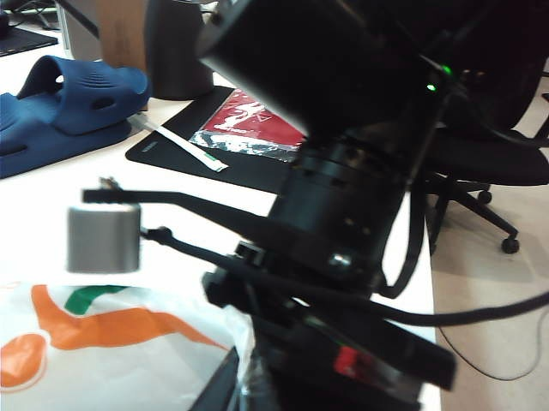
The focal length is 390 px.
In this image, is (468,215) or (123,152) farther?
(468,215)

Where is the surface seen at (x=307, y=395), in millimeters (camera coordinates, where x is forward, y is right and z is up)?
(128, 8, -62)

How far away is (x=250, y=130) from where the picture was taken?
2.197ft

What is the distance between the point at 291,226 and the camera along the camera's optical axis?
152mm

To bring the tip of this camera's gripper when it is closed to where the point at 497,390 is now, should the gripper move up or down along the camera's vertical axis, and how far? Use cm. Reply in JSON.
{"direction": "down", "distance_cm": 51.0}

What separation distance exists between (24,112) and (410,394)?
0.555 metres

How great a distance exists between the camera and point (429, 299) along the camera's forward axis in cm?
40.4

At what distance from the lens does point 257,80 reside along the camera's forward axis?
147 mm

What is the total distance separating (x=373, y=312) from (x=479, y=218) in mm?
2039

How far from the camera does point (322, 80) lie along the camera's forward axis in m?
0.146

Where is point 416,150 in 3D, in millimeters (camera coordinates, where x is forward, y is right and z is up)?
(173, 60, 25)

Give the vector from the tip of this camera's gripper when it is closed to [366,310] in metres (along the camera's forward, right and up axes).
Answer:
(0.043, 0.039, 0.001)

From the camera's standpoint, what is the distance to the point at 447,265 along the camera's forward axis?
1.634m

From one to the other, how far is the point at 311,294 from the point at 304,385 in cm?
3.0

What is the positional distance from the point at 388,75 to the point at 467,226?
1.934m

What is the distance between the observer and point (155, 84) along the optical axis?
29.51 inches

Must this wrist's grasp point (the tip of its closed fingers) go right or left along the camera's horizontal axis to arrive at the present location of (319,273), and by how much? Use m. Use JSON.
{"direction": "right", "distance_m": 0.024}

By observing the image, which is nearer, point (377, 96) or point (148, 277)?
point (377, 96)

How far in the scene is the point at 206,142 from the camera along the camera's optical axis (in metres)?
0.619

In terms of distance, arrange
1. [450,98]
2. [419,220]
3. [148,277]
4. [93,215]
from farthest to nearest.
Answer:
[148,277] → [419,220] → [450,98] → [93,215]

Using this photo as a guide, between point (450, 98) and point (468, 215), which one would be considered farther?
point (468, 215)

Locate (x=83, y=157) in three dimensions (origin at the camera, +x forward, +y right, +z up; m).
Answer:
(0.554, -0.280, 0.069)

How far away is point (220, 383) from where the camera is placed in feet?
0.268

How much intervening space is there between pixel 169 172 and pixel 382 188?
0.432 meters

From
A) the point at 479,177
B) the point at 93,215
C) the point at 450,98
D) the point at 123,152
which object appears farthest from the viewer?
the point at 479,177

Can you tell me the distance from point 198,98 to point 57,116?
0.304m

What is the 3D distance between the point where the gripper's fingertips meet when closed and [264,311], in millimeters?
63
